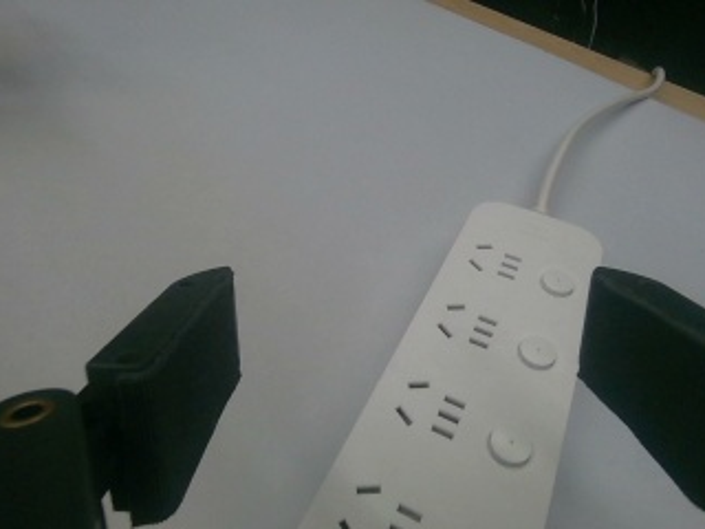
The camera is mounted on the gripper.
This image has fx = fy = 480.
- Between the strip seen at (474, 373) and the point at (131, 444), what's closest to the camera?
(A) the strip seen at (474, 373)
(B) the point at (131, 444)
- (B)
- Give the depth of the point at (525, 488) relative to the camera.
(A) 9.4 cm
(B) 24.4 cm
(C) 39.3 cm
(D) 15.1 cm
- (D)
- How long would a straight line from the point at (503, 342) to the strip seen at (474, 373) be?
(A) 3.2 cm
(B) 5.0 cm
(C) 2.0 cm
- (C)
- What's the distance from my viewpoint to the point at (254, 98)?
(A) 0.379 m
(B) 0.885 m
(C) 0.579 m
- (A)
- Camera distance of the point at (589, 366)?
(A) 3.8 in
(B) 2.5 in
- (A)
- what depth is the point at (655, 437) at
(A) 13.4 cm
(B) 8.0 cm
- (B)
